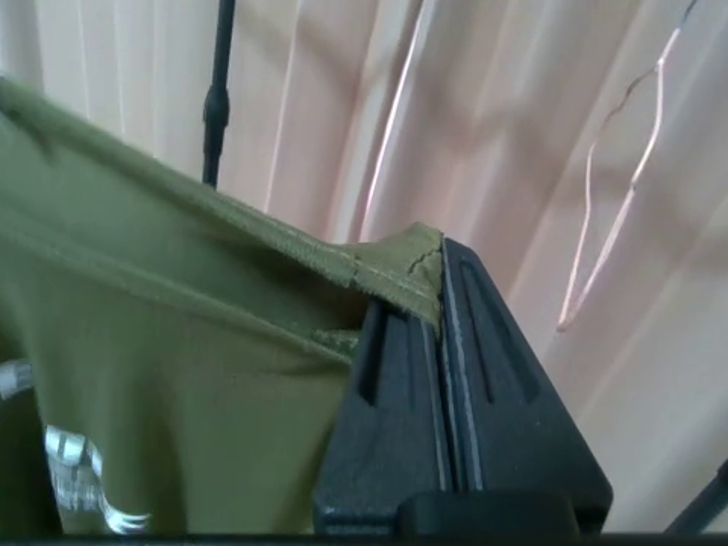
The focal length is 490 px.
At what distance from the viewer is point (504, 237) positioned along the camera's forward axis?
0.713 m

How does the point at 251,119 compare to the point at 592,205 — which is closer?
the point at 592,205

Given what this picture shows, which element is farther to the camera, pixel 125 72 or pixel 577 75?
pixel 125 72

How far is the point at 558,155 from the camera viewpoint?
627mm

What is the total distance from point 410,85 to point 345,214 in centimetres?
24.3

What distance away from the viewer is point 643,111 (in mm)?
558

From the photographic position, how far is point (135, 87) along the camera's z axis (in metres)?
0.961

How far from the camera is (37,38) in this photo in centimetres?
105.0

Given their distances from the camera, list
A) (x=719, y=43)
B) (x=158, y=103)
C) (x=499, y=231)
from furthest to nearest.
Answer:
(x=158, y=103)
(x=499, y=231)
(x=719, y=43)

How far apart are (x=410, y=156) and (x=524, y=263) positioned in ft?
0.754

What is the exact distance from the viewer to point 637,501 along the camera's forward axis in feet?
2.532

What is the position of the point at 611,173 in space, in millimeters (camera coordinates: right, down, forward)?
(312, -125, 602)

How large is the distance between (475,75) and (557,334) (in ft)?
1.291

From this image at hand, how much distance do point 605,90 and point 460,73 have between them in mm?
184

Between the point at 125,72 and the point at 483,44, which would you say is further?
the point at 125,72

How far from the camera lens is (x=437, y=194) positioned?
0.739 metres

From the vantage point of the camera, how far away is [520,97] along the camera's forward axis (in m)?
0.623

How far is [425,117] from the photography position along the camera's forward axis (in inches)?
27.47

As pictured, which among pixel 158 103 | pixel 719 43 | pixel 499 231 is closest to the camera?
pixel 719 43

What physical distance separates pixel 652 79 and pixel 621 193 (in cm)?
13.7

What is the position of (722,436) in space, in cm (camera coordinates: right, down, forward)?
(50.6, 23.0, 66.1)

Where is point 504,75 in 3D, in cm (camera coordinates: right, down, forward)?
(18.0, -25.3, 62.2)

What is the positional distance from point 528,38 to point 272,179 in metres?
0.482
